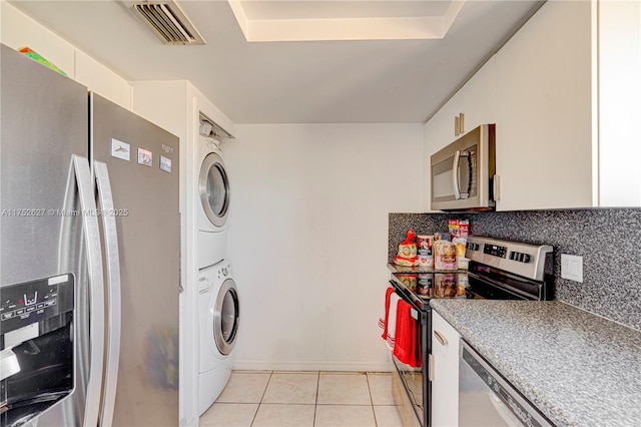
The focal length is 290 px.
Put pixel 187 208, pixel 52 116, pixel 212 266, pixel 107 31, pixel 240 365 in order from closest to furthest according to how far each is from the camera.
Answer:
pixel 52 116 < pixel 107 31 < pixel 187 208 < pixel 212 266 < pixel 240 365

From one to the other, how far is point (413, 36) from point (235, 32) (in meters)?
0.78

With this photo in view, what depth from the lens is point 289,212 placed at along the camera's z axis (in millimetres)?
2561

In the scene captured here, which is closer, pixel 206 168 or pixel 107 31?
pixel 107 31

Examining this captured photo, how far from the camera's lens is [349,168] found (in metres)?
2.55

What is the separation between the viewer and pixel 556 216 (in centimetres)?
132

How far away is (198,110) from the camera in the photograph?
1869 millimetres

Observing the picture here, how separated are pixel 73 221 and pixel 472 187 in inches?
62.5

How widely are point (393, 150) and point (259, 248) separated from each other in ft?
4.78

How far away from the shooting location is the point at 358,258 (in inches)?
101

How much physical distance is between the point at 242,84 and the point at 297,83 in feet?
1.12

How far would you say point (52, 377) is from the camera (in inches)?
29.1

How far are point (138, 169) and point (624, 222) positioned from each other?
173 cm

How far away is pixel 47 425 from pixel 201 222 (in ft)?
4.17

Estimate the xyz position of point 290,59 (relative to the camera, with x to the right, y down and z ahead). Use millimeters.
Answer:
(-151, -784, 1472)

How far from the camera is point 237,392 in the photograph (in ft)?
7.35

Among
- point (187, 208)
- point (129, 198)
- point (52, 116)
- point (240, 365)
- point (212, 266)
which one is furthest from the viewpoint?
point (240, 365)

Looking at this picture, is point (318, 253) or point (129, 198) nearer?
point (129, 198)

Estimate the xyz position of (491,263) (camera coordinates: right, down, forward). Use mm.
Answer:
(1005, 292, 1698)

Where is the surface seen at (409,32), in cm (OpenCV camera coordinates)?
(40, -81, 129)

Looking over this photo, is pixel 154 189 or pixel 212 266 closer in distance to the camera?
pixel 154 189

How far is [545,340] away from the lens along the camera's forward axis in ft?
2.96

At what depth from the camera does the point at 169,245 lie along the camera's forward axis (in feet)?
4.07
